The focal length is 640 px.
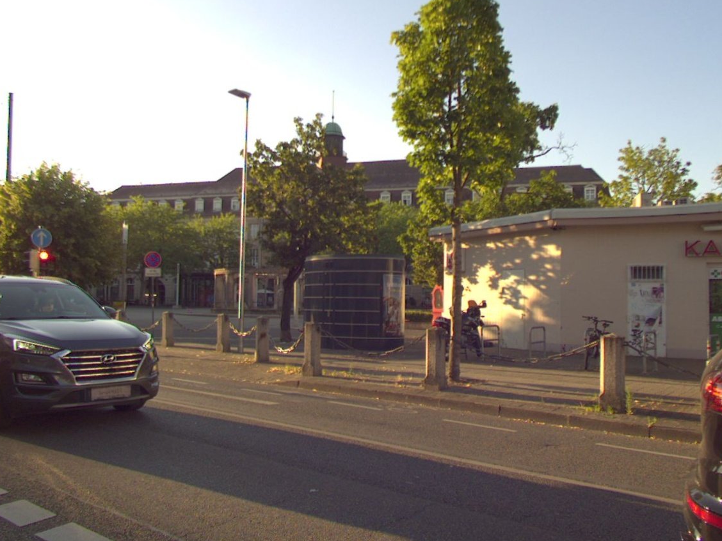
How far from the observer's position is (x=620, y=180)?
112 ft

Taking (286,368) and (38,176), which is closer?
(286,368)

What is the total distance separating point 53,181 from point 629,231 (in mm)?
23991

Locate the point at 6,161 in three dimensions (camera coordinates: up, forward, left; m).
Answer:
(5.02, 29.42, 16.73)

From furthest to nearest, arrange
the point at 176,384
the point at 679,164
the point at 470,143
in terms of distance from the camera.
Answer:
1. the point at 679,164
2. the point at 176,384
3. the point at 470,143

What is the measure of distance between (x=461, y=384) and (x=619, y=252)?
9044 mm

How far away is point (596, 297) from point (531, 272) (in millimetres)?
2068

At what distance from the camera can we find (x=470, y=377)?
12.4m

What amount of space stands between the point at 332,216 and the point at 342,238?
7.60ft

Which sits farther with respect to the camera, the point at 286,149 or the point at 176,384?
the point at 286,149

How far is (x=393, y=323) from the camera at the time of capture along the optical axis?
18100 mm

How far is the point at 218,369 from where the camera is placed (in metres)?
14.2

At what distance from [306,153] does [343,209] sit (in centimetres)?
343

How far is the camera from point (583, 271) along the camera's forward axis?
18.4 m

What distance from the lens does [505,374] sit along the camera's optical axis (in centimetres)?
1304

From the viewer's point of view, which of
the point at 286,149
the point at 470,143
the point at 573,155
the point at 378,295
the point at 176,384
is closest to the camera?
the point at 470,143

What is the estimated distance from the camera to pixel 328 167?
22237mm

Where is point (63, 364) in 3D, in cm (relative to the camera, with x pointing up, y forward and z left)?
(-97, 657, 313)

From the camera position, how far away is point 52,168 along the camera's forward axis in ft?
95.6

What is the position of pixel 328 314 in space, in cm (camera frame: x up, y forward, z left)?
(-124, 1827, 94)

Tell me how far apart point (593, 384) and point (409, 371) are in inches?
146

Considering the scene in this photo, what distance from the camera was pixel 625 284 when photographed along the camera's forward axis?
18.0 m
